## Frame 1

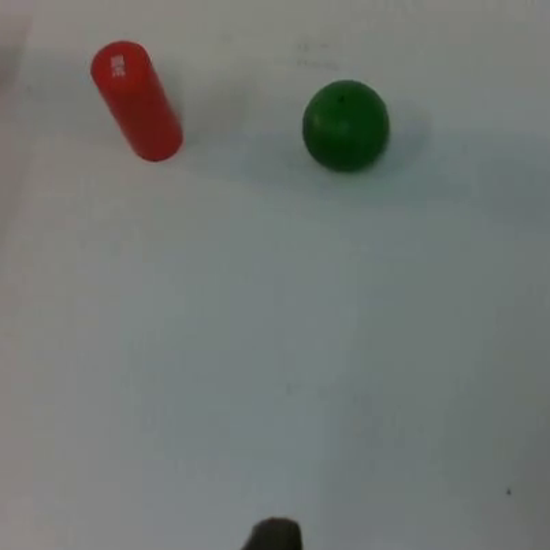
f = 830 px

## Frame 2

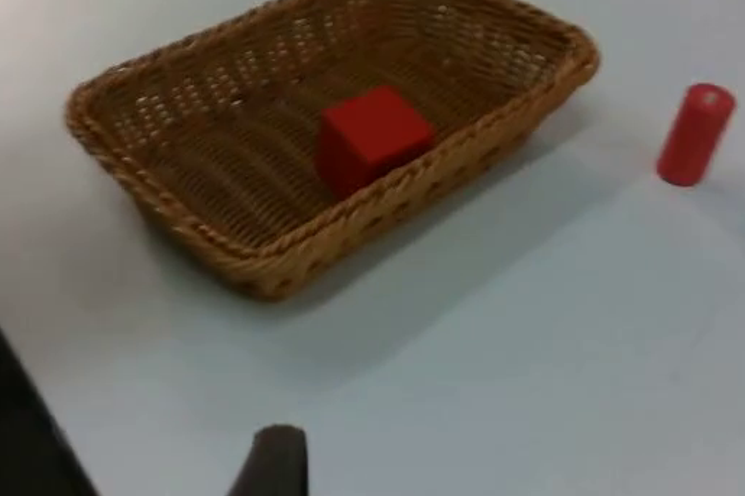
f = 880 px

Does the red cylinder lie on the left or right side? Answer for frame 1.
Left.
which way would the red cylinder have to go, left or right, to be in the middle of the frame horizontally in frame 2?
Left.
